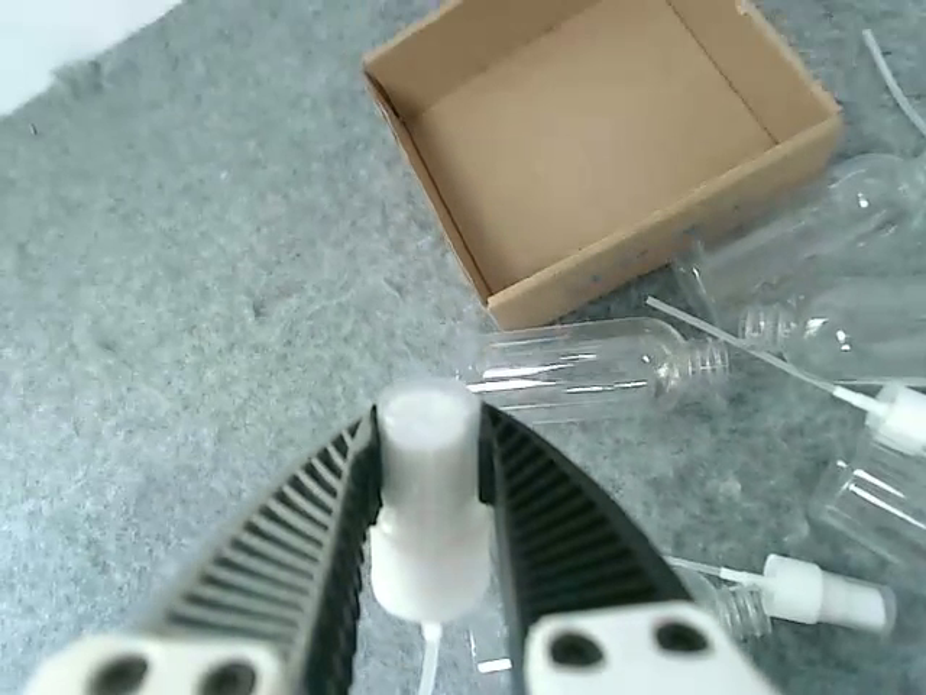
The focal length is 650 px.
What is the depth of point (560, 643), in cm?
7.6
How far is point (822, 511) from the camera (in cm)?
25.8
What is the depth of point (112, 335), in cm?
44.8
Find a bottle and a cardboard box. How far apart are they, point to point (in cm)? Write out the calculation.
Bottle: at (593, 369), depth: about 29.9 cm
Cardboard box: at (570, 131), depth: about 37.1 cm
Difference across the image: about 13.4 cm
Depth difference = 37.1 - 29.9 = 7.2 cm
Straight-line distance = sqrt(difference across the image^2 + depth difference^2) = sqrt(13.4^2 + 7.2^2) = 15.2 cm
